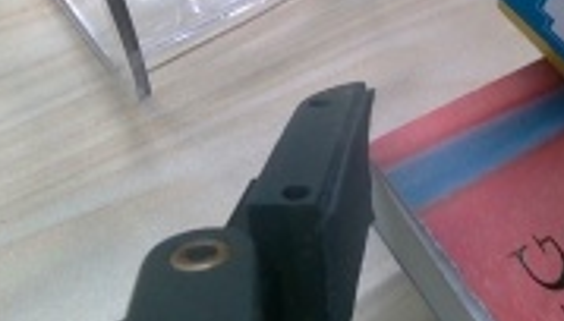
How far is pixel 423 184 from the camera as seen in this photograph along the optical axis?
113 millimetres

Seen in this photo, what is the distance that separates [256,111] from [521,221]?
9.3 cm

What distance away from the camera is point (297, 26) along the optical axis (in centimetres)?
20.0

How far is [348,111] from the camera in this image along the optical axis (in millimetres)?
97

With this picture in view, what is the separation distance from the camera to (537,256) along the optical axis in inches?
4.22

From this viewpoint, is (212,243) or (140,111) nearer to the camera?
(212,243)

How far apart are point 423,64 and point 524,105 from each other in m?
0.075

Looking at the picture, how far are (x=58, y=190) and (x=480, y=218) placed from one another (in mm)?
108

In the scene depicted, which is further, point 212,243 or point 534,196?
point 534,196

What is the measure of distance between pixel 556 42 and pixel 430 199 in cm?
3.3

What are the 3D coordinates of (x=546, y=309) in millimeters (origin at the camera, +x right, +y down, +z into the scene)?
(41, 24, 103)

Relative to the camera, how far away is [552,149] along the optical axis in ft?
0.381

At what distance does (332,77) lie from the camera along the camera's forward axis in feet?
0.629

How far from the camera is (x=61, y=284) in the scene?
168 millimetres

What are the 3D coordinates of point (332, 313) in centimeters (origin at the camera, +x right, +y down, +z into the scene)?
(0.6, 1.7, 8.1)

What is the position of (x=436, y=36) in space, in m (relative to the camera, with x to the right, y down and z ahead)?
(0.046, -0.037, 0.198)

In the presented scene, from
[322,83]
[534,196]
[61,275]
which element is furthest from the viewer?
[322,83]

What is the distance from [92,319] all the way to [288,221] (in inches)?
4.02

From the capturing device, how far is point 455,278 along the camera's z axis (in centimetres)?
10.6

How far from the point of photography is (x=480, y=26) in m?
0.200

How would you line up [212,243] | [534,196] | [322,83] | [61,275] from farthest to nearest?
[322,83] → [61,275] → [534,196] → [212,243]

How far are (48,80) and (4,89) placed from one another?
1.0 centimetres

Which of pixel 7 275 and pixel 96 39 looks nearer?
pixel 7 275
